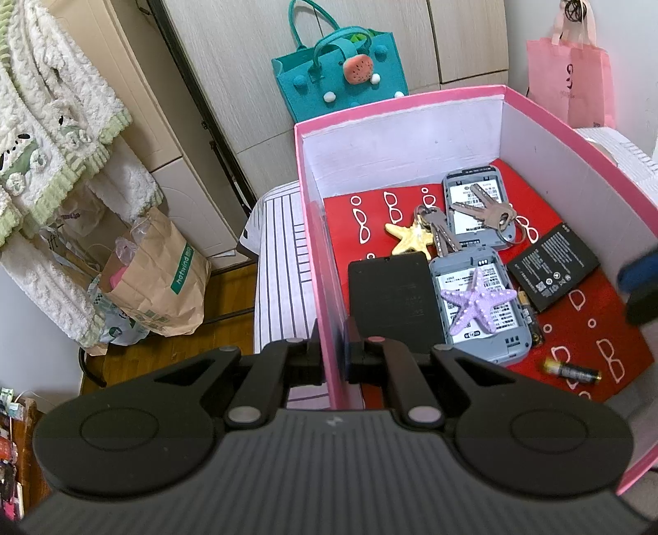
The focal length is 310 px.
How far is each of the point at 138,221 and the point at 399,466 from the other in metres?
0.984

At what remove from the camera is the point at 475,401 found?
0.197 ft

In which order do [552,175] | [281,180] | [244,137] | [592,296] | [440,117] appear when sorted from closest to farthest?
[592,296]
[552,175]
[440,117]
[244,137]
[281,180]

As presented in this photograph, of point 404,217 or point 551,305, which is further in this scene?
point 404,217

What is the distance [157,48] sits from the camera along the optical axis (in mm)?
715

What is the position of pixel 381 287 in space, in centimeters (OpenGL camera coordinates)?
(3.7, -2.3, -22.0)

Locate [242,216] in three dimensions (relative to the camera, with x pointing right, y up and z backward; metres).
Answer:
(-0.361, 0.160, -1.209)

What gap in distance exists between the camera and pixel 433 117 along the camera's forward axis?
0.808 feet

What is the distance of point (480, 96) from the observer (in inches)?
9.11

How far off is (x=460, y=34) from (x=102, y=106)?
109.5cm

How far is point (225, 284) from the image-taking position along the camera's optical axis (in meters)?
1.184

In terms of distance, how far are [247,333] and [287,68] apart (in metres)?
0.839

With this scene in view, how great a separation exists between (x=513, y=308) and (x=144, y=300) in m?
0.879

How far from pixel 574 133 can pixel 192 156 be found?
3.411 feet

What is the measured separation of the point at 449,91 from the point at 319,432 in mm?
273

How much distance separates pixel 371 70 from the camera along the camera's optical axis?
604 mm

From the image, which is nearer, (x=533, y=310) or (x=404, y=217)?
(x=533, y=310)

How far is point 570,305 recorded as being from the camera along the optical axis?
16.8 centimetres

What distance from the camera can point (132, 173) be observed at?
0.797m

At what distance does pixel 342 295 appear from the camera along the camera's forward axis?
230mm

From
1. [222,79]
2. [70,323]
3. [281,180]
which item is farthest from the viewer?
[281,180]

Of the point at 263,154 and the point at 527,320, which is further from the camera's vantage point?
the point at 263,154

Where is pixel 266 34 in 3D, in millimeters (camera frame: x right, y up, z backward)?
(-169, 573, -636)
